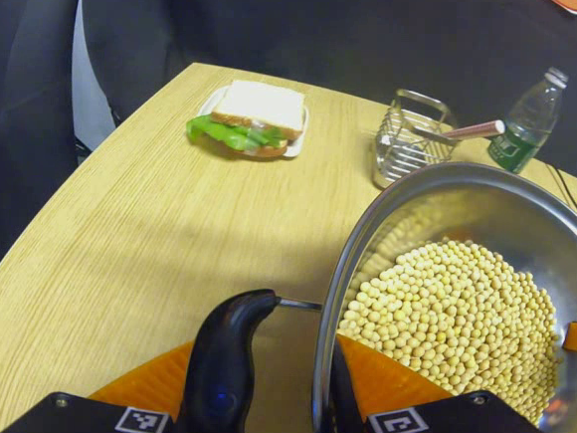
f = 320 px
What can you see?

I can see a sandwich on a plate, a wire basket, a plastic bottle, a metal pan of pale beans and a wooden table.

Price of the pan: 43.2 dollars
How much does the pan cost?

The pan costs 43.2 dollars.

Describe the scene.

A light wooden table holds a sandwich on a small white plate, a wire basket and a plastic bottle. In front is a metal pan with a black handle, filled with pale round beans. Orange gripper fingers show at the bottom edge, and the background is dark.

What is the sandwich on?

The sandwich is on a small white plate.

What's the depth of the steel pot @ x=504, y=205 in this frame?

20.4 centimetres.

